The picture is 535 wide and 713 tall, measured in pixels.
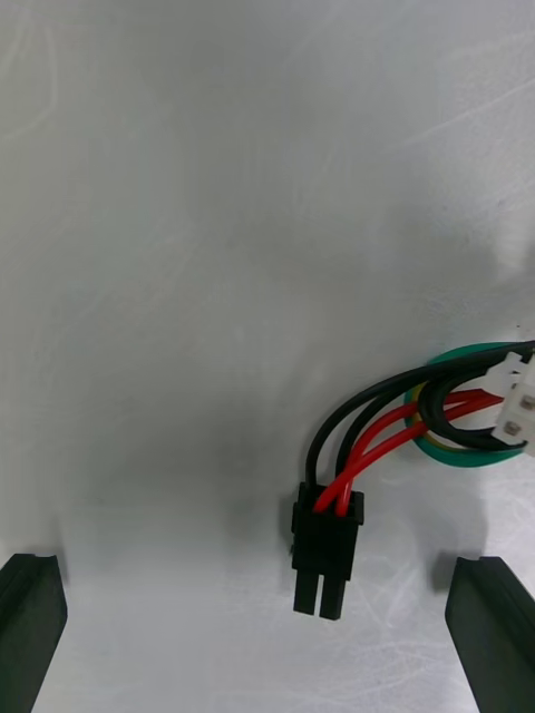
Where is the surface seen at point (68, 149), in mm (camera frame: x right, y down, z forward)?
(-35, -38, 79)

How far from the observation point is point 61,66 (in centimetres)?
7.6

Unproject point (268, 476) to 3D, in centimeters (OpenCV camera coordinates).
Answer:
(0.2, 2.6, 9.7)

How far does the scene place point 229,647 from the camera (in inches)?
4.34

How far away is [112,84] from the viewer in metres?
0.08

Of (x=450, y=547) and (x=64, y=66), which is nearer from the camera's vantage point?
(x=64, y=66)

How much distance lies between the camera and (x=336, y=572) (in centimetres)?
9.0

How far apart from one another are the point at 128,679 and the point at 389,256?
0.12 meters

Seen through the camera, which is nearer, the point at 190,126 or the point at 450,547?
the point at 190,126

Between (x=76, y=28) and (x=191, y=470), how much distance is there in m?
0.09

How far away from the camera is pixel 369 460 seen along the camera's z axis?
0.286ft

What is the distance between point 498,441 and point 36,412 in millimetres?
91

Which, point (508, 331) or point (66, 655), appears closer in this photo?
point (508, 331)

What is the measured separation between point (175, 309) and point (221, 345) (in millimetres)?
12

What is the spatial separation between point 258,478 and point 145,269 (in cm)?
5.1

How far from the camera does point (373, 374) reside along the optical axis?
91 millimetres

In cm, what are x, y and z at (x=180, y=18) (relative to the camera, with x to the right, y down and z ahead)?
(-1.4, -5.8, 7.4)

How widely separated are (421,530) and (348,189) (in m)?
0.08

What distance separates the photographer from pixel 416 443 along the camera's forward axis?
0.283ft

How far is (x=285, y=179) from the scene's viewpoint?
0.08m

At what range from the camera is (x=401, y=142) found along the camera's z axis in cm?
7.9
